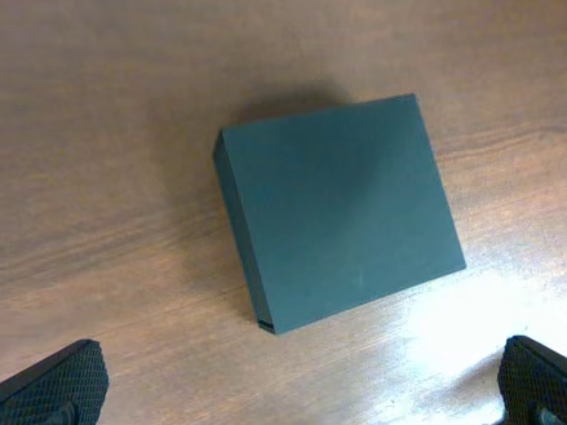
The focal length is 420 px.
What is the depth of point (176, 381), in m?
0.397
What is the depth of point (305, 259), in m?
0.365
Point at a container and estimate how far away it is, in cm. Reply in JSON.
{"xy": [336, 212], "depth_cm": 38.0}
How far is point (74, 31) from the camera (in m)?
0.413
